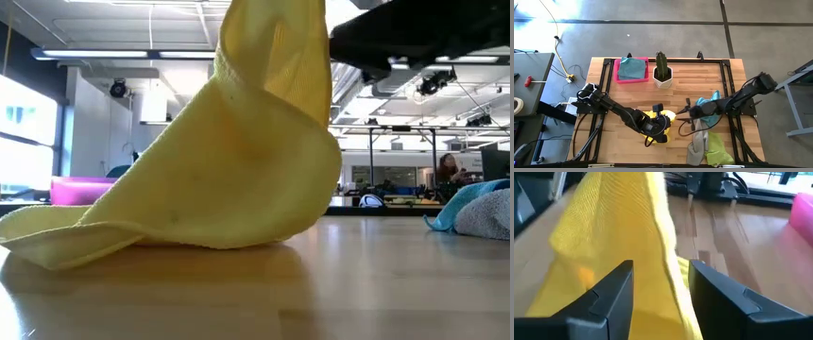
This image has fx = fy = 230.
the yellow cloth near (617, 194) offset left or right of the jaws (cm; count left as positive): +2.5
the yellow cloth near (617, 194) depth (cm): 14.1
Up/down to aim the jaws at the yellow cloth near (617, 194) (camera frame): up
